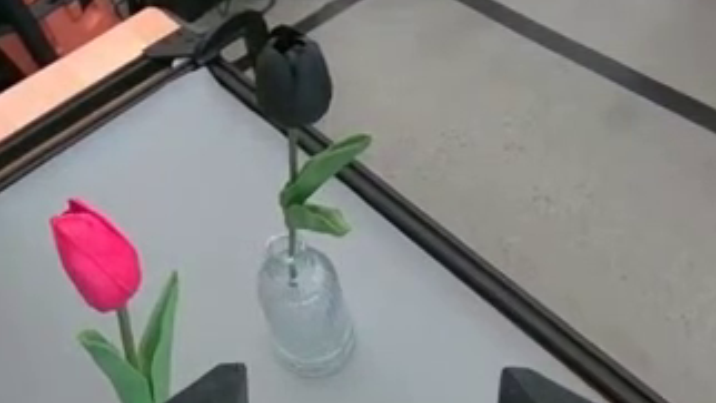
### If the narrower leaf seen at (156, 343) stays put, which way does the long leaf seen at (323, 165) go to reach it, right or left?
Left

### Which horizontal direction must the red tulip seen at (96, 252) itself travel to be centred in the picture?
Right

### Quick check: is the red tulip seen at (96, 252) too wide for fingers that open to 1 cm? Yes or no?
Yes

### Using the long leaf seen at (323, 165) as the origin, is the red tulip seen at (96, 252) up or down along the image's vertical axis?
Down

### To place the narrower leaf seen at (156, 343) at the red tulip seen at (96, 252), would a person move it down or up in the picture?
Up

